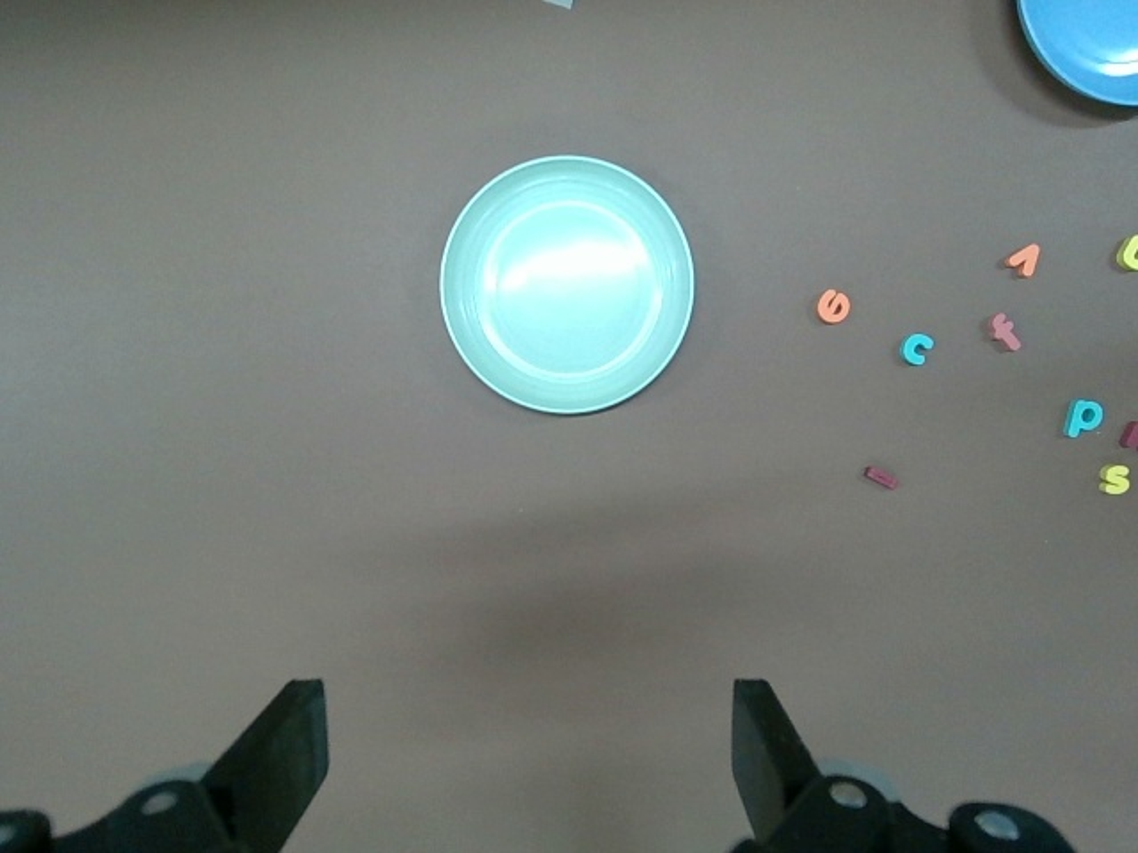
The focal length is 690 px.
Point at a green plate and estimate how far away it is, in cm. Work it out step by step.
Position in the image: (569, 285)
Opposite edges: (567, 157), (567, 414)
Apparent span = 414 - 157 = 257 px
True span ≈ 19.9 cm
Depth = focal length * true span / apparent span = 690 * 19.9 / 257 = 53.4 cm
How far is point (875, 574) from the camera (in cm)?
58.8
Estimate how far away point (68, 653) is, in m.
0.60
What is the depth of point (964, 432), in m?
0.57
